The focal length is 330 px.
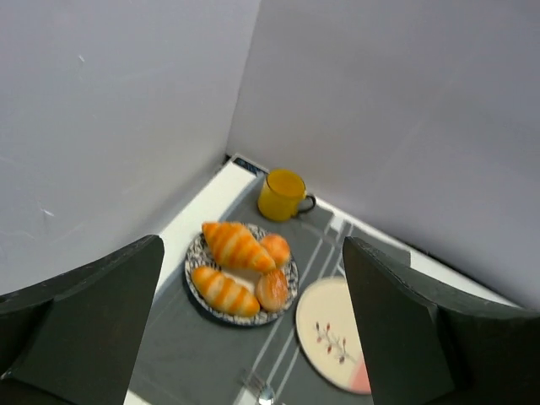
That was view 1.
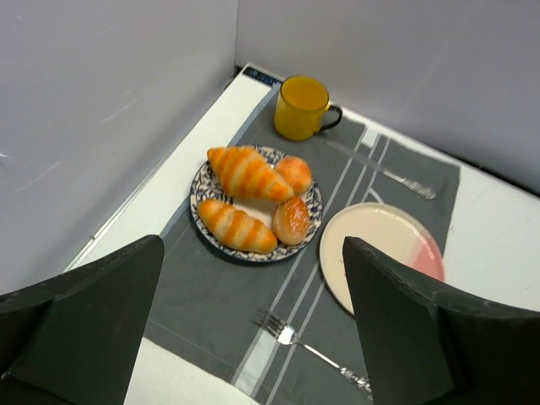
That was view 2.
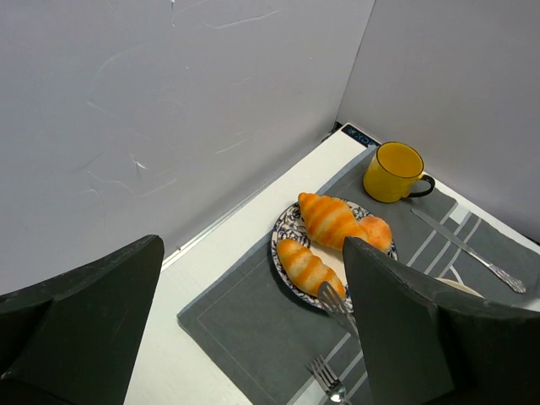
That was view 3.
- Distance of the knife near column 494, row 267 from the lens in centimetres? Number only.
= 58
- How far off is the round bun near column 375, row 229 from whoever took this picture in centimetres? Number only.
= 55
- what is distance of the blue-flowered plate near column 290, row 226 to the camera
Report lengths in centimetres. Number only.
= 58
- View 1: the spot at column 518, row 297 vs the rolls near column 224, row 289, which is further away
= spot at column 518, row 297
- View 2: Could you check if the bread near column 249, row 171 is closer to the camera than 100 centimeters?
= Yes.
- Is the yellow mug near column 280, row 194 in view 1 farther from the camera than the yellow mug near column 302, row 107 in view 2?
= Yes.
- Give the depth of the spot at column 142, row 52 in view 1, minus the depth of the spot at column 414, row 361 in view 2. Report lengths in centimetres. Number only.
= 31
